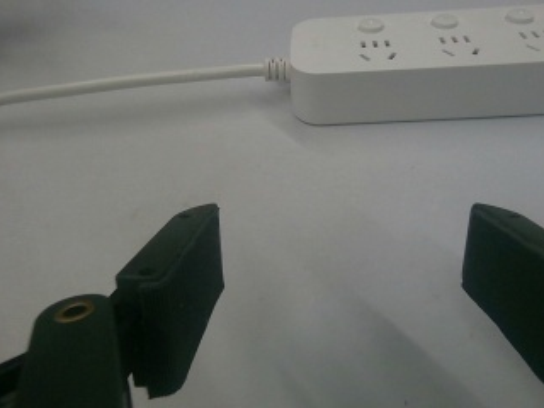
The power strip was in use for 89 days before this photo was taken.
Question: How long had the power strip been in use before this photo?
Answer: 89 days

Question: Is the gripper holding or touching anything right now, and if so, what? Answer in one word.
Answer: Nothing

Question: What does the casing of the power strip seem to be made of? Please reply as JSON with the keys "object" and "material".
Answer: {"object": "power strip casing", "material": "plastic"}

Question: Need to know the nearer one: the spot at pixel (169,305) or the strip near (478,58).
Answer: spot at pixel (169,305)

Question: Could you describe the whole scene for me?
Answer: A white power strip with sockets and round buttons lies on a plain pale surface, with its cable running off to the left. In the foreground, two dark gripper fingers are spread apart with nothing between them.

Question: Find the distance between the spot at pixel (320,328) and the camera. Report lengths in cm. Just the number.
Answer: 12.5

